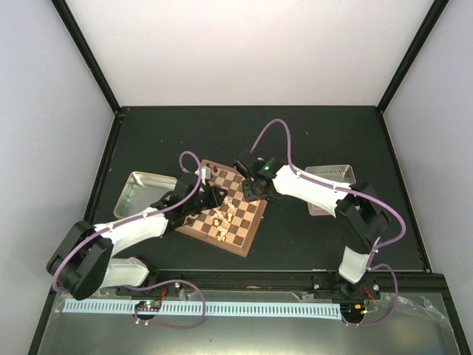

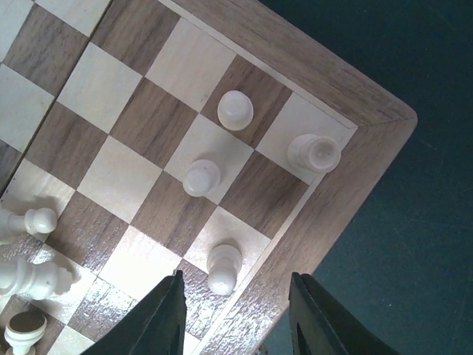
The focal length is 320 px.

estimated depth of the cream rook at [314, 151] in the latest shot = 112mm
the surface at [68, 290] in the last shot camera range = 144mm
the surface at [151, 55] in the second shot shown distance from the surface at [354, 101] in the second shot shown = 92mm
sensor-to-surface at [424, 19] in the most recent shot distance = 161mm
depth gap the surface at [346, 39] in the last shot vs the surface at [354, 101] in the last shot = 22mm
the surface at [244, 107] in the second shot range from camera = 115mm
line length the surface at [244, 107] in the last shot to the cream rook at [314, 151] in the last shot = 30mm
